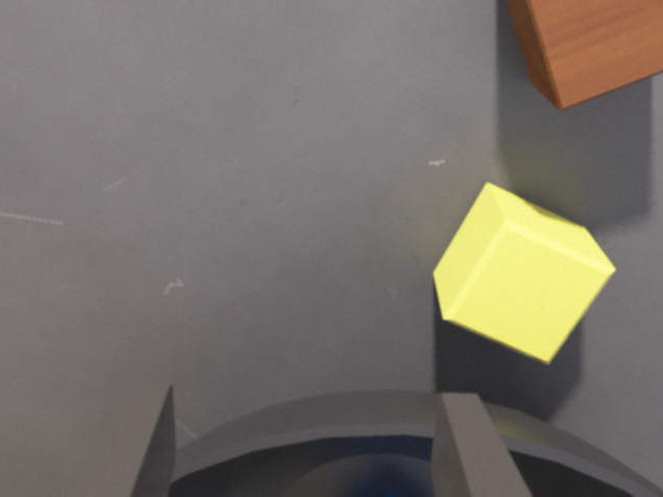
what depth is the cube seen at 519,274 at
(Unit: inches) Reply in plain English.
In camera coordinates, the cube seen at 519,274 has a depth of 7.1in.
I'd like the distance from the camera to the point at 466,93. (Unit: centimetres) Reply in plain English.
In camera coordinates, the point at 466,93 has a depth of 19.4cm.
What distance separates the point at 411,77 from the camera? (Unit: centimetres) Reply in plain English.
The point at 411,77 has a depth from the camera of 19.3cm.
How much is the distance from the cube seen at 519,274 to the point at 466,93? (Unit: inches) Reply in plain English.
The Euclidean distance from the cube seen at 519,274 to the point at 466,93 measures 1.9in.
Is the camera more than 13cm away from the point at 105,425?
yes
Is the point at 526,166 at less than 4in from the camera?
no
